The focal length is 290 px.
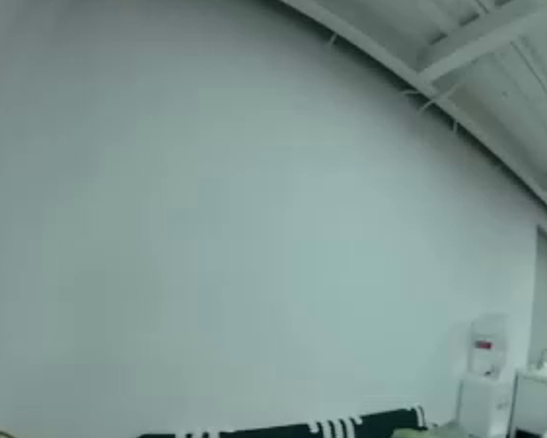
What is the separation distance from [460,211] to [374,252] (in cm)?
89.5

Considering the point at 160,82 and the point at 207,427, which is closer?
the point at 207,427

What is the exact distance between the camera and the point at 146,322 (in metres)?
1.19

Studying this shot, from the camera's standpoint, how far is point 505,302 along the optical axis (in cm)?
193.6

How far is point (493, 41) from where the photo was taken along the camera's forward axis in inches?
47.85

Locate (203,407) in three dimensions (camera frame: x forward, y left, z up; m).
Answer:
(1.165, 0.358, -0.778)

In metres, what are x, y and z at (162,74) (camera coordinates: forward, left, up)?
(1.423, 0.529, 0.658)

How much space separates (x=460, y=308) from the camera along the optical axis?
5.701ft

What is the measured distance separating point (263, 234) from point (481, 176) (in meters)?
1.89

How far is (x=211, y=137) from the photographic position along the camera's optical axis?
144.3 cm

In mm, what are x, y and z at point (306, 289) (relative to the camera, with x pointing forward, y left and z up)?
(1428, -151, -338)

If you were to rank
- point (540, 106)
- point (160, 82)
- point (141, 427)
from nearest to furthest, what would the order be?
point (141, 427)
point (160, 82)
point (540, 106)

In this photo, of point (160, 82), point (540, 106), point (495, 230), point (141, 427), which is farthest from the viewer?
point (495, 230)

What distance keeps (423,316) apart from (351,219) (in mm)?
795

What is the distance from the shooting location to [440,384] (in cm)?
155.2

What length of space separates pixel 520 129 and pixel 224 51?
7.205ft

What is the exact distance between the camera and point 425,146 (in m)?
1.89

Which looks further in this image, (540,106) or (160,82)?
(540,106)

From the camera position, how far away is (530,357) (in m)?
2.08

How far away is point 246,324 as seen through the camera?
130.9cm

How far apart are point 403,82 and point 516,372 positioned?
2.79 meters

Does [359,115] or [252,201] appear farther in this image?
[359,115]

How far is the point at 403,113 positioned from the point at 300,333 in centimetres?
155.2
